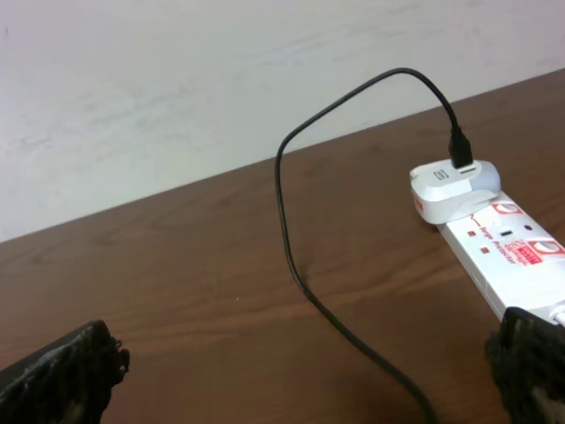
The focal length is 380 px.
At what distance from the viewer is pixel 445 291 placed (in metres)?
0.291

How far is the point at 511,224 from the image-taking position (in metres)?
0.295

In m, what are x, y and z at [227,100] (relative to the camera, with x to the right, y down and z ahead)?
(-0.080, -0.164, 0.565)

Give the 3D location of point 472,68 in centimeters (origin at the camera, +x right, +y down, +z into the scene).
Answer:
(28.2, -21.2, 55.2)

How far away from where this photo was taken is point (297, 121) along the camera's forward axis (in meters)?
0.587

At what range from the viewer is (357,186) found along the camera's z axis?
45.8 cm

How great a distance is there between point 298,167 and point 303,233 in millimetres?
162

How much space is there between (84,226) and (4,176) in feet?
0.478

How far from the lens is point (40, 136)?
0.585 metres

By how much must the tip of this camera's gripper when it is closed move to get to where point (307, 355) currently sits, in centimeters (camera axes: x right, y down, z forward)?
(1.6, 7.2, 19.0)

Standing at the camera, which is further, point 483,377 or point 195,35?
point 195,35

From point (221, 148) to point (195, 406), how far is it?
40.7 cm

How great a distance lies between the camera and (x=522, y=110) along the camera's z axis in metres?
0.485

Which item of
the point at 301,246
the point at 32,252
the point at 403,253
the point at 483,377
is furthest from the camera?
the point at 32,252

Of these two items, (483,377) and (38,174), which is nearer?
(483,377)

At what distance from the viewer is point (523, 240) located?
27.8cm

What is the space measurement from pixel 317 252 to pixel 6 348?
35.5 cm

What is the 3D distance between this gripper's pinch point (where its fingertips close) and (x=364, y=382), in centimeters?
18.3

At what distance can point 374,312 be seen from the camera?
29.7cm

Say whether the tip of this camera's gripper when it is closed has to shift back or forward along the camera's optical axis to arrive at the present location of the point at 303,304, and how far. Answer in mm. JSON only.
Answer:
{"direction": "forward", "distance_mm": 235}

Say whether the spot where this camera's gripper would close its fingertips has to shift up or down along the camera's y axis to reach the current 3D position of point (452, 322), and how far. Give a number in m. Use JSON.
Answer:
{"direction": "down", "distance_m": 0.044}

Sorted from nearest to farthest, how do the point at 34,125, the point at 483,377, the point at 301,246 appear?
1. the point at 483,377
2. the point at 301,246
3. the point at 34,125

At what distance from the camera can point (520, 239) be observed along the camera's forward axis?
0.918 ft

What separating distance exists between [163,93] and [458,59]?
0.433 m

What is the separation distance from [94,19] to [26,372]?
0.554 m

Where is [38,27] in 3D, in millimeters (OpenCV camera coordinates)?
(-320, -242, 507)

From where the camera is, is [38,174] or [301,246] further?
[38,174]
